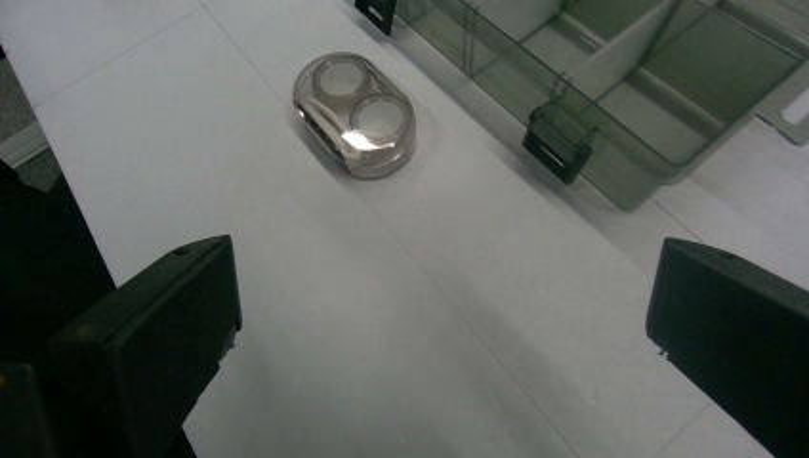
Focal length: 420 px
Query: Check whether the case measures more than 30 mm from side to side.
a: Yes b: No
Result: a
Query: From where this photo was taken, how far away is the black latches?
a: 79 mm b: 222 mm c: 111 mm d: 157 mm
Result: d
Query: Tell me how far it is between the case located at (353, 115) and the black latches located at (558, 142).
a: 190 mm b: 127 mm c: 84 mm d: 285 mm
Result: c
